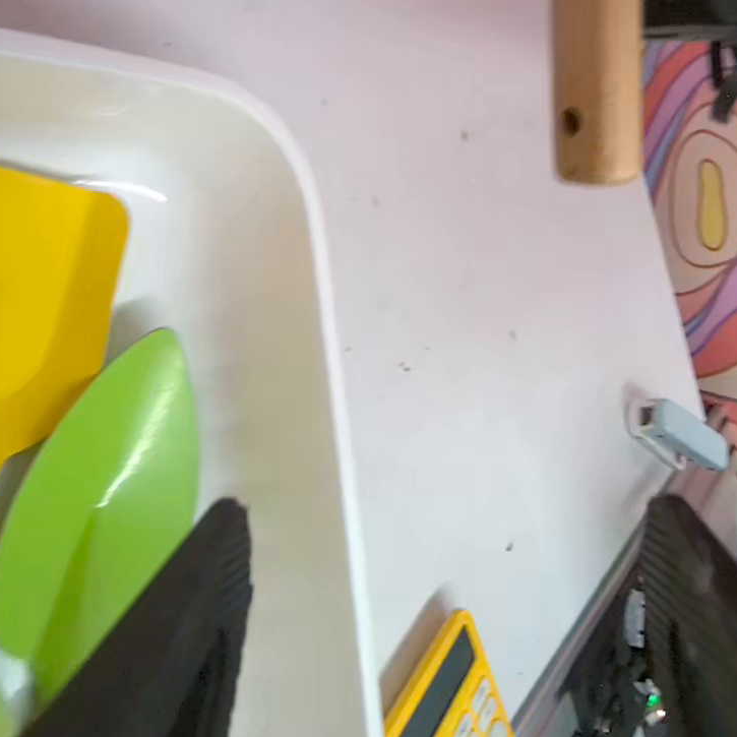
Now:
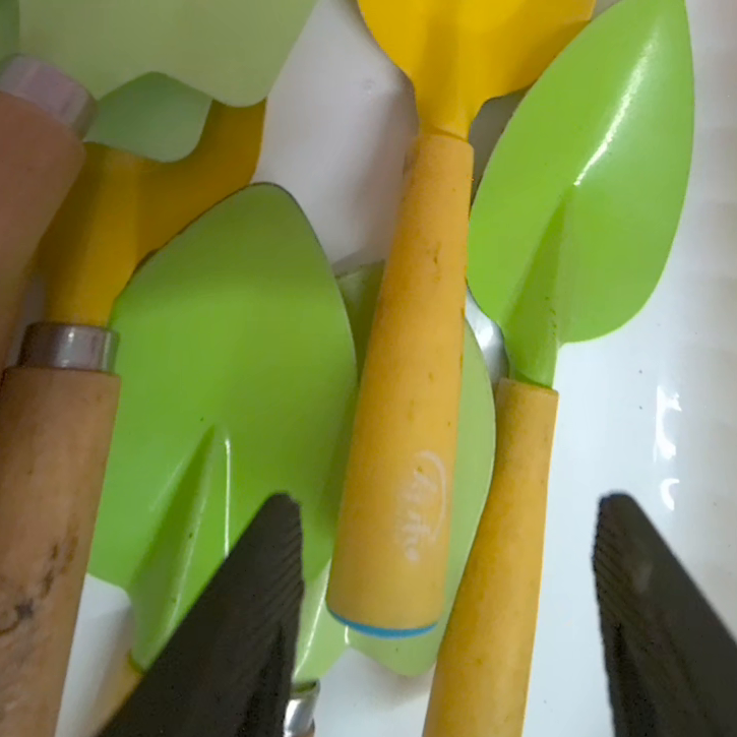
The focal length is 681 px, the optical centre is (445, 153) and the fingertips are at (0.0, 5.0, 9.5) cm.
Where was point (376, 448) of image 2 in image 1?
out of view
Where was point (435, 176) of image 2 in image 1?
out of view
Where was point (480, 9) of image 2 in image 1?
out of view
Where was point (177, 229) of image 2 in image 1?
out of view
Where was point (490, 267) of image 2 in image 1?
[14, 610]
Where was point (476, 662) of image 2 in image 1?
out of view
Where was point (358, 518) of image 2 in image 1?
out of view
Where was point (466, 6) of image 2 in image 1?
out of view
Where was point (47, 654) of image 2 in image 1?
out of view
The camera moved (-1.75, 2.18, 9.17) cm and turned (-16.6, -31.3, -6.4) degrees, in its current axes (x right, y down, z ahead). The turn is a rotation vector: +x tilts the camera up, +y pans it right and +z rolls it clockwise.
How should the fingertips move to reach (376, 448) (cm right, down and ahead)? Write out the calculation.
In image 1: out of view, so can't triangulate
Depth by eye ≈ 14.5 cm
Right of the camera ≈ -1.5 cm
Down from the camera ≈ 5.9 cm
From the fingertips = (right, down, depth) - fingertips = (-1.5, 5.9, 14.5) - (0.0, 5.0, 9.5) = (-1.5, 0.9, 5.0) cm
Between the fingers? no
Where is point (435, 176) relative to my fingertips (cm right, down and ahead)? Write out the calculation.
In image 1: out of view, so can't triangulate
Depth by eye ≈ 16.3 cm
Right of the camera = (x - centre x) * depth / focal length = (435 - 445) * 16.3 / 681 = -0.2 cm
Down from the camera = (y - centre y) * depth / focal length = (176 - 153) * 16.3 / 681 = 0.6 cm
From the fingertips = (right, down, depth) - fingertips = (-0.2, 0.6, 16.3) - (0.0, 5.0, 9.5) = (-0.2, -4.4, 6.8) cm
Between the fingers? no
